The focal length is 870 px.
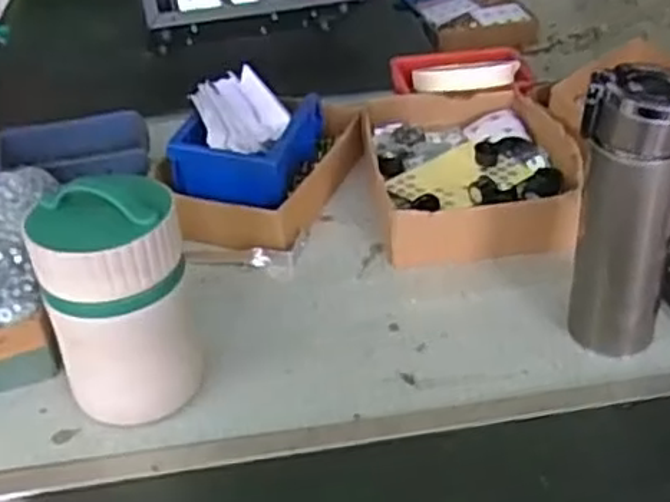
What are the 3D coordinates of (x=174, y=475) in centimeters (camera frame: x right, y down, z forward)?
(-10.5, 14.7, 57.3)

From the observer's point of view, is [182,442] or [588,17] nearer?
[182,442]

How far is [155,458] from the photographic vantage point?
1.932 feet

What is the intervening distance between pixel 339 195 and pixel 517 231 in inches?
7.38

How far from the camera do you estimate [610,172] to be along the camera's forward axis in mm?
584

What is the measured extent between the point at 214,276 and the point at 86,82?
0.549 meters

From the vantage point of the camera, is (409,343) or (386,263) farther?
(386,263)

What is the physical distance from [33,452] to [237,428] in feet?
0.469

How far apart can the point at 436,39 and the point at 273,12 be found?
0.341m

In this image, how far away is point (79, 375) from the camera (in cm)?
61.0

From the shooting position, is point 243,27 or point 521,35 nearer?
point 243,27

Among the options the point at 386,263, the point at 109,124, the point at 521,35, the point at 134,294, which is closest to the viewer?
the point at 134,294

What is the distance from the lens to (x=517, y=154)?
89.0cm

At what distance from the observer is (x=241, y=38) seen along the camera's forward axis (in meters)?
1.200

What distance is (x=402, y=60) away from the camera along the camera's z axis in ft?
3.235

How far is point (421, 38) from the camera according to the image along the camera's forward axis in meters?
1.314

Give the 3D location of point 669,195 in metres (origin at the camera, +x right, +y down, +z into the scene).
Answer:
(0.226, -0.037, 0.580)

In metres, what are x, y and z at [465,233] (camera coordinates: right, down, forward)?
(0.112, -0.015, 0.741)

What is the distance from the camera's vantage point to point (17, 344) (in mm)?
638

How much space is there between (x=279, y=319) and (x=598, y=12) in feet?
3.484

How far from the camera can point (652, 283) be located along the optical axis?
0.624 metres

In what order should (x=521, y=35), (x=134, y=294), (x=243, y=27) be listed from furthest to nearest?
(x=521, y=35), (x=243, y=27), (x=134, y=294)

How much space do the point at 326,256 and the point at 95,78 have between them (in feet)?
1.910
